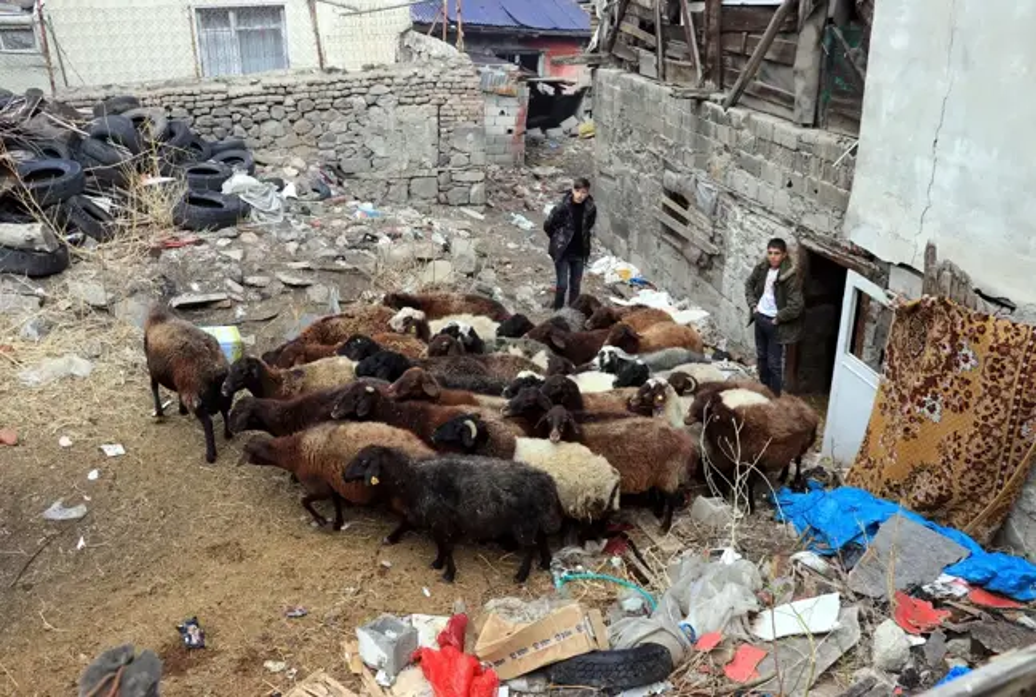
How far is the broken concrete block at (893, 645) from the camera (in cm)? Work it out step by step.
Opposite edges: (890, 619), (890, 671)
Actual size ≈ 31.2 cm
Size in the image = 671 − 619 = 52 px
Focal length ≈ 870 px
Depth = focal length × actual size / size in the image = 870 × 31.2 / 52 = 522.0 cm
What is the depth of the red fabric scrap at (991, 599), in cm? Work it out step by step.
Opposite edges: (969, 589), (1021, 607)
Actual size ≈ 36.5 cm
Size in the image = √((1021 − 969)² + (607 − 589)²) = 55 px
Depth = focal length × actual size / size in the image = 870 × 36.5 / 55 = 577.4 cm
